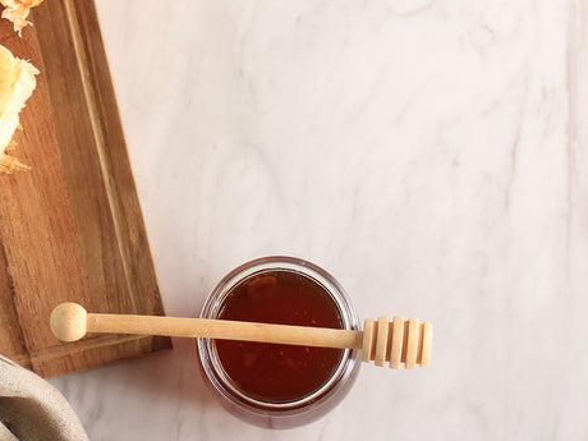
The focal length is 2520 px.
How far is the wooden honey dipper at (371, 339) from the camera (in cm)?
118.7
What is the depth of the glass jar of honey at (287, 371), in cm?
122.4
